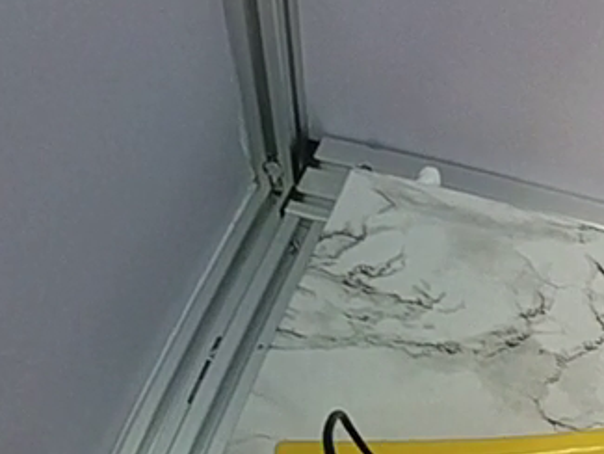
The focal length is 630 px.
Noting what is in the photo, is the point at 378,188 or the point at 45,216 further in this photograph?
the point at 378,188

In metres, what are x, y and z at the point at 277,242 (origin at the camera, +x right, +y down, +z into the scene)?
(-0.014, 0.009, 0.370)

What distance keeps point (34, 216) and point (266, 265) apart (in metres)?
0.16

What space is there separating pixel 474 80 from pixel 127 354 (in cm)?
23.9

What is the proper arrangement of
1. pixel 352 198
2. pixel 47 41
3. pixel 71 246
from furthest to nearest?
pixel 352 198
pixel 71 246
pixel 47 41

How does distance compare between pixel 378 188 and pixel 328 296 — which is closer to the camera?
pixel 328 296

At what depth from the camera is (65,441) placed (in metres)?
0.27

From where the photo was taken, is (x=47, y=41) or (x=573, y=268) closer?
(x=47, y=41)

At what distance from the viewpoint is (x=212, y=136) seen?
36.0 cm

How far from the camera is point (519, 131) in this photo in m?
0.35

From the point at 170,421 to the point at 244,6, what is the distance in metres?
0.22

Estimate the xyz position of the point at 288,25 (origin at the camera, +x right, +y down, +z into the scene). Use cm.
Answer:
(-0.9, -11.5, 34.8)

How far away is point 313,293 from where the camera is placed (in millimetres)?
320

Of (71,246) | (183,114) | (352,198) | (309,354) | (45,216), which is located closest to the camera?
(45,216)

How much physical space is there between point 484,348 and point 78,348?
0.19 metres

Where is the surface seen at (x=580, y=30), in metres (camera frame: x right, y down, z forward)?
(0.137, -0.101, 0.283)

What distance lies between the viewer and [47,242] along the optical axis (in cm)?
24.0

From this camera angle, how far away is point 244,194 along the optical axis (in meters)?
0.41

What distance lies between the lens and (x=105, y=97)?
0.841ft

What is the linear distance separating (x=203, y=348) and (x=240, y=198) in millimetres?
114

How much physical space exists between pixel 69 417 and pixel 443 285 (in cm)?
19.7

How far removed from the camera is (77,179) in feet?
0.82

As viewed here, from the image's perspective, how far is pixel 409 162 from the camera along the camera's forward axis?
0.39 m
